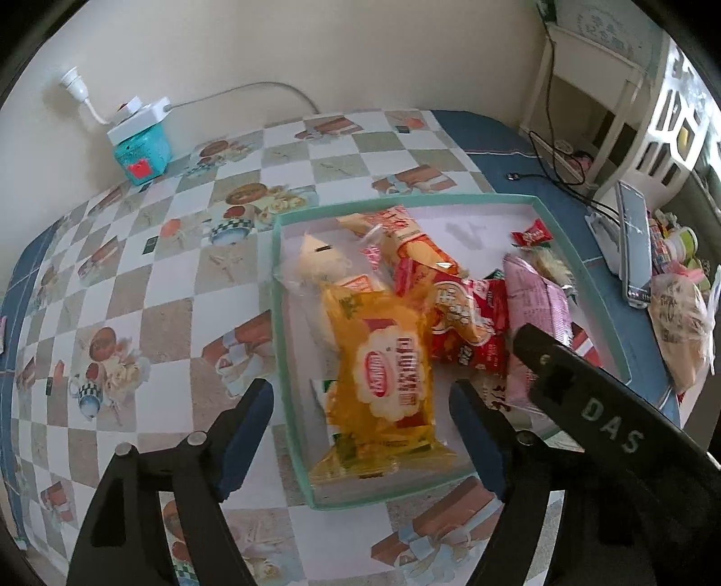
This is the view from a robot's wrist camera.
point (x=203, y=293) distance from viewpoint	23 cm
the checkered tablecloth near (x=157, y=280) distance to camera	23 cm
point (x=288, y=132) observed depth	36 cm
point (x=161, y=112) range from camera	25 cm
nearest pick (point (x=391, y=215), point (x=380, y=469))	point (x=380, y=469)
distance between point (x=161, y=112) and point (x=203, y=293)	32 cm
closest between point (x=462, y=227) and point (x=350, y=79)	point (x=462, y=227)
